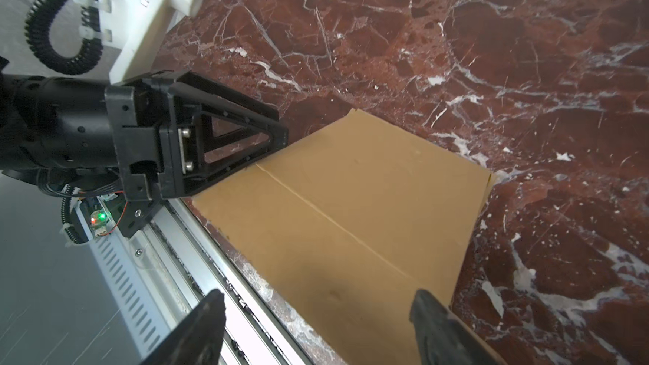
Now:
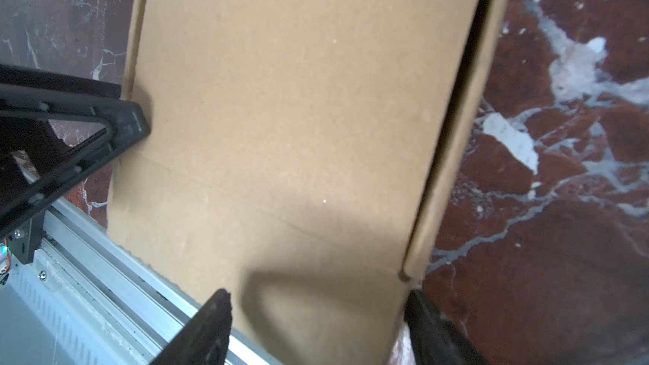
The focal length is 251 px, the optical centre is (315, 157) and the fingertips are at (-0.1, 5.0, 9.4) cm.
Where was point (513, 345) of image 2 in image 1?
out of view
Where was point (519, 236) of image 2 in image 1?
[491, 345]
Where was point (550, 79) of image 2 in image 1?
[513, 277]
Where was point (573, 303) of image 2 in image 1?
out of view
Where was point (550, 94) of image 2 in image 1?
[512, 284]
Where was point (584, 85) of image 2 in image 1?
[526, 286]
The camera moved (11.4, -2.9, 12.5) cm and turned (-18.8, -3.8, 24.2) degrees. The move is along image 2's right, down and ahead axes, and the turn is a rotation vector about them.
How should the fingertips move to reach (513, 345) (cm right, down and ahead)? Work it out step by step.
Same point in image 1: out of view, so can't triangulate
Depth ≈ 10.6 cm
Right of the camera ≈ 8.4 cm
Down from the camera ≈ 7.4 cm
Offset = (right, down, depth) - fingertips = (8.4, 7.4, 10.6) - (-0.1, 5.0, 9.4) = (8.5, 2.4, 1.2) cm
Would the fingertips close on that exact spot? no
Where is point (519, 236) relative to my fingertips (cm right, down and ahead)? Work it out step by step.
Same point in image 1: (491, 345)
Lens distortion: small, but non-square pixels can throw off triangulation
Depth ≈ 10.5 cm
Right of the camera ≈ 8.6 cm
Down from the camera ≈ 3.1 cm
Offset = (right, down, depth) - fingertips = (8.6, 3.1, 10.5) - (-0.1, 5.0, 9.4) = (8.7, -1.9, 1.1) cm
Would the fingertips close on that exact spot? no
